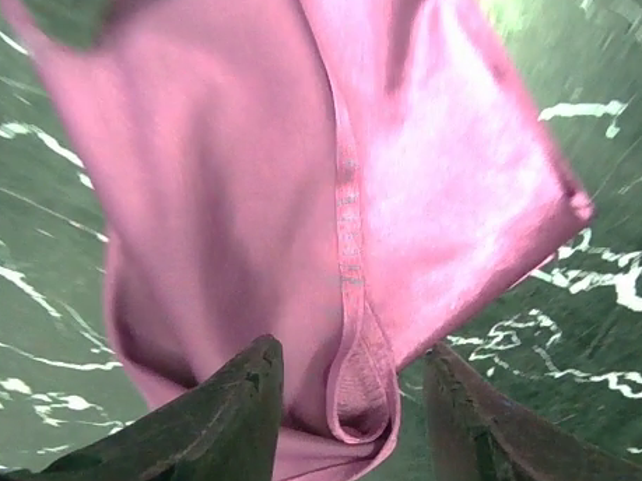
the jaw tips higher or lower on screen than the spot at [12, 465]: Higher.
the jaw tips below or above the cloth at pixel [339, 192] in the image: Below.
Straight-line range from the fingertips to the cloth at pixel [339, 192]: 77 millimeters.
